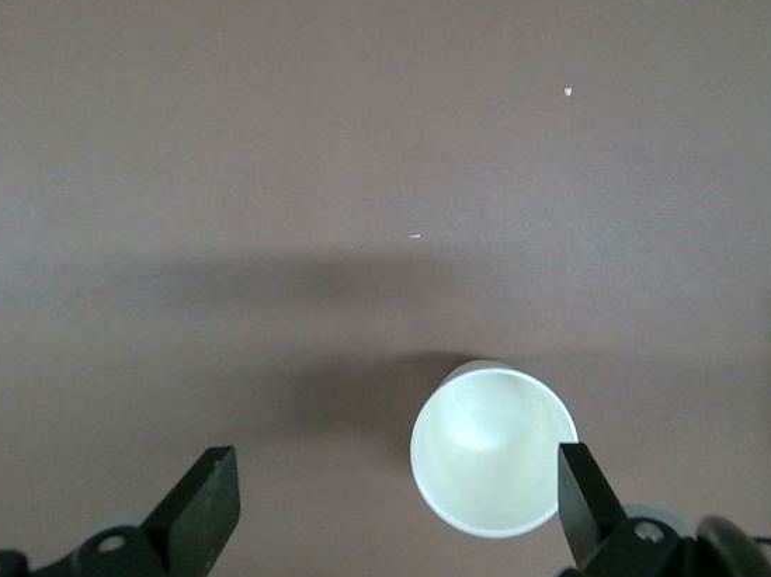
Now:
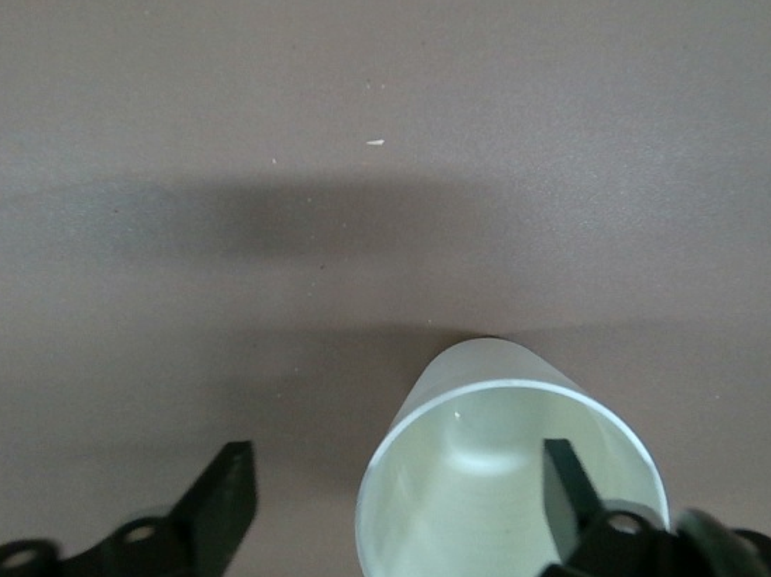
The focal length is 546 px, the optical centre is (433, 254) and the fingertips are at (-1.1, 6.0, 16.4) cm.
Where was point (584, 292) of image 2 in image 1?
[547, 331]
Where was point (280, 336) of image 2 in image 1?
[347, 358]
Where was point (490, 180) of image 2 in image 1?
[486, 259]
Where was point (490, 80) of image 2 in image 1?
[487, 198]
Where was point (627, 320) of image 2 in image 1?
[575, 350]
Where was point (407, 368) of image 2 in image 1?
[432, 379]
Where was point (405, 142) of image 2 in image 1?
[434, 235]
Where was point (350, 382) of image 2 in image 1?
[393, 388]
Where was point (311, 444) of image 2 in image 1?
[365, 430]
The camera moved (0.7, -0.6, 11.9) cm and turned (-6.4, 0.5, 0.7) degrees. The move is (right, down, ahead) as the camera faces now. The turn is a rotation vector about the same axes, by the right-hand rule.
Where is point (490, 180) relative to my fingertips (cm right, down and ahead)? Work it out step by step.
Match in image 1: (486, 259)
Lens distortion: small
With the camera's turn undone = (486, 259) rotated by (6.4, -0.5, -0.7) degrees = (481, 197)
Parallax in y = 197 - 180 = 17 px
Pixels from centre = 197 - 254 = -57 px
Depth = (focal length * move down - pixels from centre * move ahead) / parallax = (546 * (-0.6) - (-57) * 11.9) / 17 = (-327.6 - (-678.3)) / 17 = 350.7 / 17 = 20.6 cm
Right of the camera = (x - centre x) * depth / focal length = (490 - 433) * 20.6 / 546 = 2.2 cm
Down from the camera = (y - centre y) * depth / focal length = (180 - 254) * 20.6 / 546 = -2.8 cm
From the fingertips = (right, down, depth) - fingertips = (2.2, -2.8, 20.6) - (-1.1, 6.0, 16.4) = (3.3, -8.8, 4.2) cm
Is that point where the fingertips would close? no
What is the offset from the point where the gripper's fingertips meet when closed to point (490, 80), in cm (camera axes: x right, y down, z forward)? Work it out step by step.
Match in image 1: (487, 198)
Lens distortion: small
With the camera's turn undone = (487, 198) rotated by (6.4, -0.5, -0.7) degrees = (482, 135)
Parallax in y = 135 - 80 = 55 px
Pixels from centre = 135 - 254 = -119 px
Depth = (focal length * move down - pixels from centre * move ahead) / parallax = (546 * (-0.6) - (-119) * 11.9) / 55 = (-327.6 - (-1416.1)) / 55 = 1088.5 / 55 = 19.8 cm
Right of the camera = (x - centre x) * depth / focal length = (490 - 433) * 19.8 / 546 = 2.1 cm
Down from the camera = (y - centre y) * depth / focal length = (80 - 254) * 19.8 / 546 = -6.3 cm
From the fingertips = (right, down, depth) - fingertips = (2.1, -6.3, 19.8) - (-1.1, 6.0, 16.4) = (3.2, -12.3, 3.4) cm
Is that point where the fingertips would close? no
